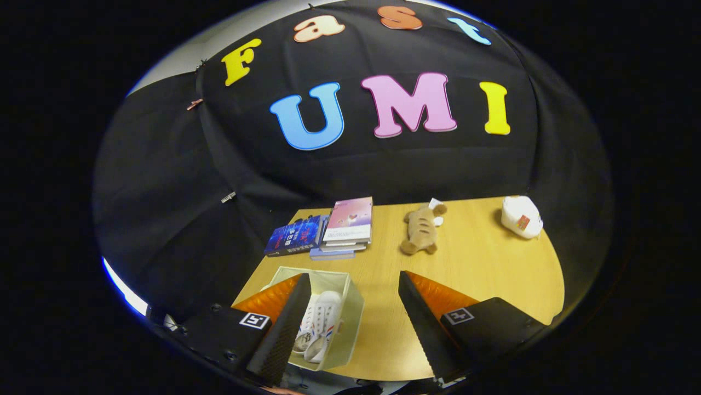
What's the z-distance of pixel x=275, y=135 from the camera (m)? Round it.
approximately 0.77 m

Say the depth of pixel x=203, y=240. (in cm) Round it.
approximately 71 cm

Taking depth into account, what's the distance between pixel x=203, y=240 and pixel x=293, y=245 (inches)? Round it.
approximately 24 in

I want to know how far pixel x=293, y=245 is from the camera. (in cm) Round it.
approximately 64 cm

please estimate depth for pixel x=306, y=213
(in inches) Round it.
approximately 39 in

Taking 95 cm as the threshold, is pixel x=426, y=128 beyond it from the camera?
nope

